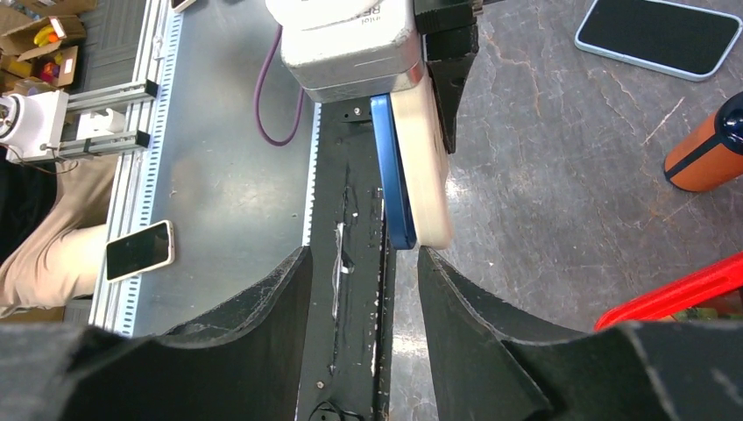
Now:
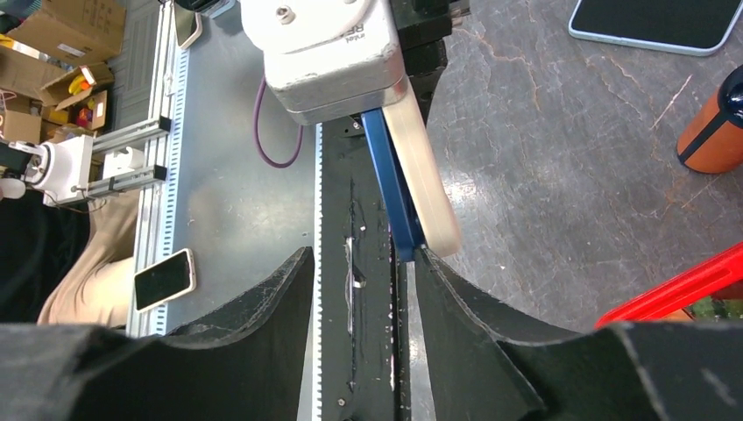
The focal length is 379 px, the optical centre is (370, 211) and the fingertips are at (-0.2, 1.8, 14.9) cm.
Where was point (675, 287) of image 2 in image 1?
[673, 292]
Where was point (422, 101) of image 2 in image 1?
[453, 87]
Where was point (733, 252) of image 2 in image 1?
[732, 262]
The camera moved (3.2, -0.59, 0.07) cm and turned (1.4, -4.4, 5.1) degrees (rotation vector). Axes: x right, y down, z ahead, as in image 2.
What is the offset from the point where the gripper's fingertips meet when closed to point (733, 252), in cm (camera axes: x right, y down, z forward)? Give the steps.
Match in image 1: (732, 262)
Lens distortion: small
With the camera's turn undone = (732, 262) rotated by (-1.4, 4.4, -5.1) degrees = (797, 239)
Parallax in x = 797 - 733 = 64 px
Pixels from centre = 797 - 370 = 427 px
Depth = (focal length * move right - pixels from centre * move ahead) / parallax = (379 * 3.2 - 427 * 0.07) / 64 = (1212.8 - 29.89) / 64 = 1182.91 / 64 = 18.5 cm
Right of the camera: about 18.0 cm
Down from the camera: about 2.0 cm
From the fingertips = (right, down, depth) - fingertips = (18.0, 2.0, 18.5) - (-0.2, 1.8, 14.9) = (18.2, 0.2, 3.6) cm
If I closed now, would that point be between the fingertips? no
